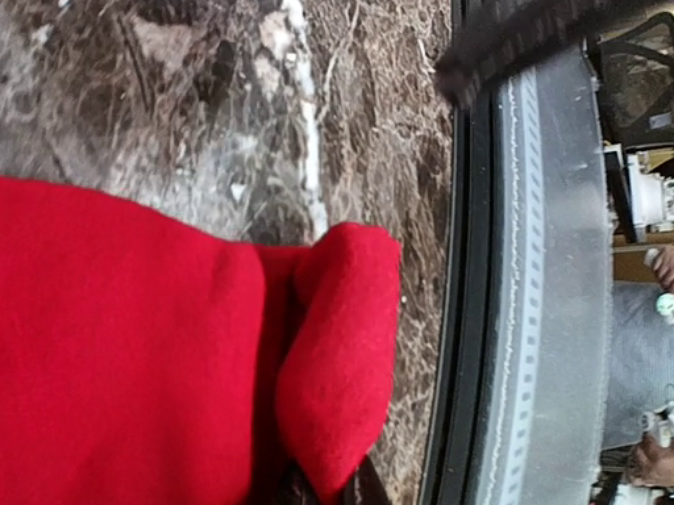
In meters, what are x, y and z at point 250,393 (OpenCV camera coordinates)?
(-0.017, 0.029, 0.088)

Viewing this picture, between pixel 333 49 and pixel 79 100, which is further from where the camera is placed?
pixel 333 49

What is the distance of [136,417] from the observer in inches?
2.70

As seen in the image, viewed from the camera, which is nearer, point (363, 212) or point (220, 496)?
point (220, 496)

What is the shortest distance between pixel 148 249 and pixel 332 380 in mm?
42

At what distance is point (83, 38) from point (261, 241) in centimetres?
5.9

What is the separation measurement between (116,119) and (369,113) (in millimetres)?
83

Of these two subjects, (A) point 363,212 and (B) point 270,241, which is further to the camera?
(A) point 363,212

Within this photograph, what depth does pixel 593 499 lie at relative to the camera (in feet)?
1.928

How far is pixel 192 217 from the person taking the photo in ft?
0.291

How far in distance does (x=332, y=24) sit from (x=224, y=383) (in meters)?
0.107

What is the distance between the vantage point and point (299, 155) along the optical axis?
0.113 m

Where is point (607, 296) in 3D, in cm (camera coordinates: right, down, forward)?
(35.2, 6.0, 51.6)

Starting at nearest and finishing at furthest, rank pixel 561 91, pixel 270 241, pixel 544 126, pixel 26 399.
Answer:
pixel 26 399
pixel 270 241
pixel 544 126
pixel 561 91

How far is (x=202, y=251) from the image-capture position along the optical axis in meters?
0.084

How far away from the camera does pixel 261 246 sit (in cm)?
10.0

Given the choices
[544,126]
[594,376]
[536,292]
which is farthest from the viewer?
[594,376]

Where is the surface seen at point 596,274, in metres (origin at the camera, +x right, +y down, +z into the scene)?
(0.289, 0.026, 0.447)

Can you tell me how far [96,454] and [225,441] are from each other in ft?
0.086

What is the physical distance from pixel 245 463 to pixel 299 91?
91 millimetres

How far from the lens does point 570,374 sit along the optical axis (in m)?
0.327

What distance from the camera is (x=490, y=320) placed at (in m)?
0.205

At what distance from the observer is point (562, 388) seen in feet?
1.011
